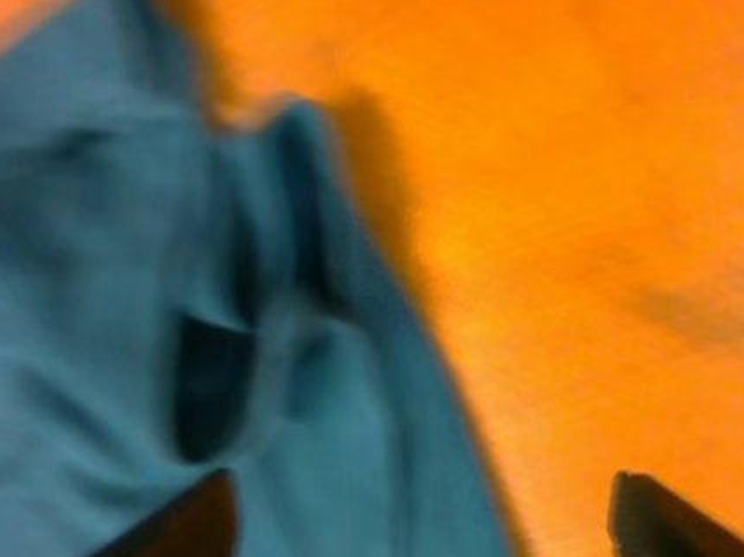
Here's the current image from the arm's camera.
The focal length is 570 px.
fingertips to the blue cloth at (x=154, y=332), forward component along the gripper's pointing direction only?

Approximately 10.5 centimeters.

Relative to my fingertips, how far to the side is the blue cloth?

My estimate is 10.2 centimeters left.

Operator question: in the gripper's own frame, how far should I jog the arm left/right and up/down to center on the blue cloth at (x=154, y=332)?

It's 10.2 centimeters left and 2.7 centimeters down.

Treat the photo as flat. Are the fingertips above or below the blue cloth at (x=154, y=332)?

The fingertips appear below the blue cloth at (x=154, y=332) in the photo.

